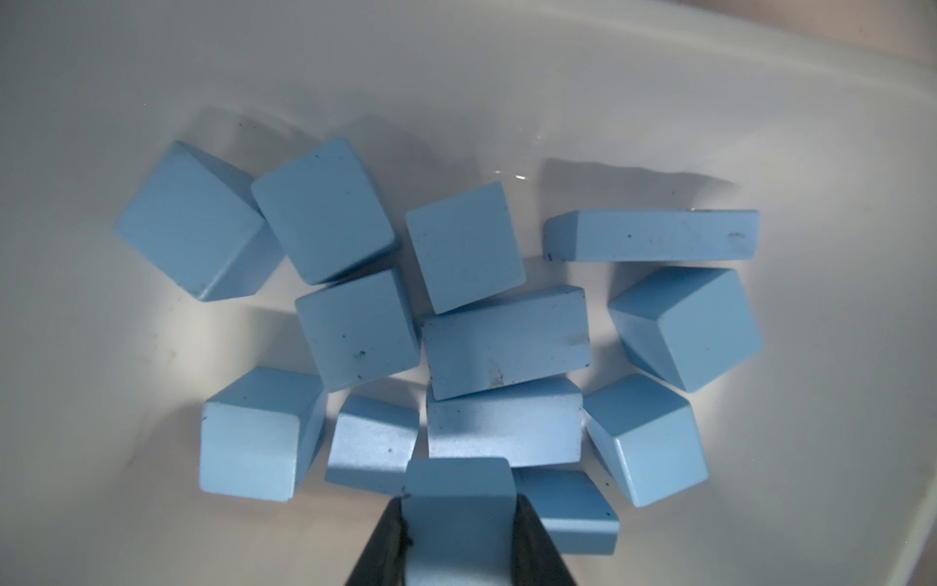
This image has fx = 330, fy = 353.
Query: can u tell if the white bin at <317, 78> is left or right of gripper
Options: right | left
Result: left
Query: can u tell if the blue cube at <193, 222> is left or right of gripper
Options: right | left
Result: left
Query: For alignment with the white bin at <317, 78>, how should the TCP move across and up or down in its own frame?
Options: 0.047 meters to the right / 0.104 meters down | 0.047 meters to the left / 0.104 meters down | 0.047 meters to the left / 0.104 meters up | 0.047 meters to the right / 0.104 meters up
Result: 0.047 meters to the left / 0.104 meters up
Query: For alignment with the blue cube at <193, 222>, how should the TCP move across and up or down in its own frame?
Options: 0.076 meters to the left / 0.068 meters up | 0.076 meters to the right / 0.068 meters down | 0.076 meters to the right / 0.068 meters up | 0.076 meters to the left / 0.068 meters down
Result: 0.076 meters to the left / 0.068 meters up
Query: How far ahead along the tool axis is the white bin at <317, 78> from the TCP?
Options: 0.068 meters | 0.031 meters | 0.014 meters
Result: 0.068 meters
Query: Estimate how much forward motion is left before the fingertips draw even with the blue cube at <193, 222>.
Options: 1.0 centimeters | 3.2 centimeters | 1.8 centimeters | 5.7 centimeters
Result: 3.2 centimeters
